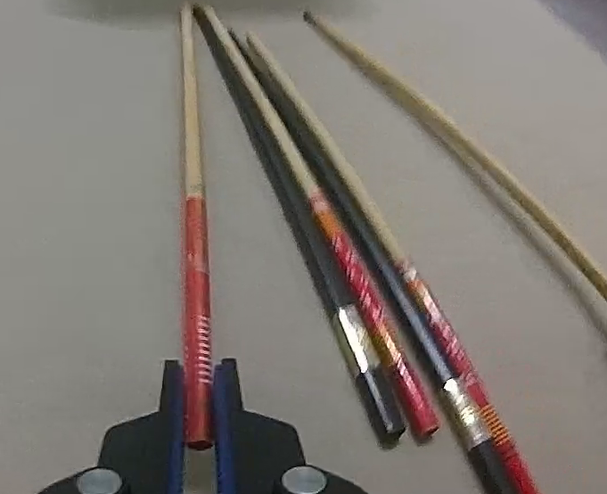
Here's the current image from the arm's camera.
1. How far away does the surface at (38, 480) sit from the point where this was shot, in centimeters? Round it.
11
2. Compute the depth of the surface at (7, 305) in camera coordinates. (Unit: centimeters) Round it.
14
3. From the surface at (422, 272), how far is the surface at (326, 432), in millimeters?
66
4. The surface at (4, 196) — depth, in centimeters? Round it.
17
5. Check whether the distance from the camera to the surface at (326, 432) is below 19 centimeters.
yes
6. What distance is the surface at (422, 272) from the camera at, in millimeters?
180
